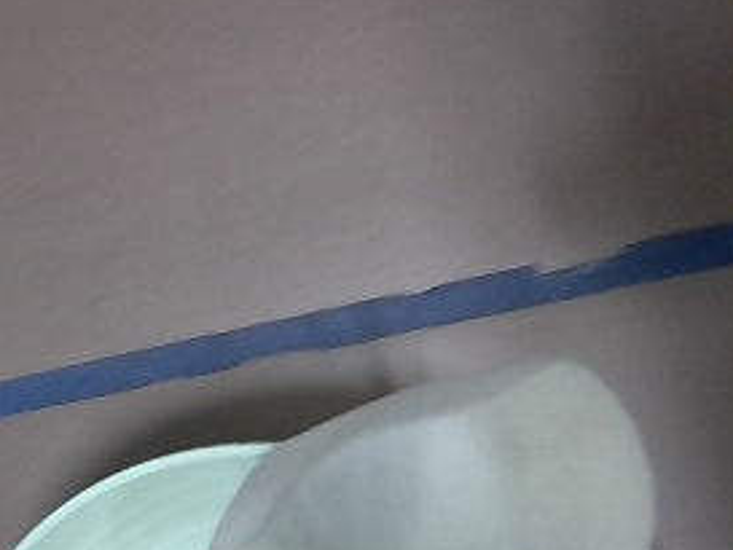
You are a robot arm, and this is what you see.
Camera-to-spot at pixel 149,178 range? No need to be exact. Approximately 32 cm.
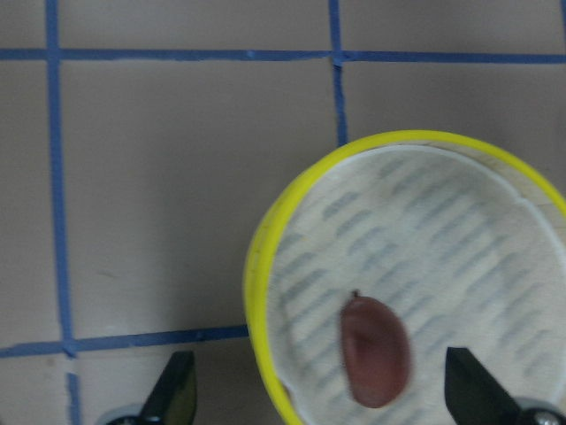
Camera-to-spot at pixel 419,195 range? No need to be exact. Approximately 29 cm.
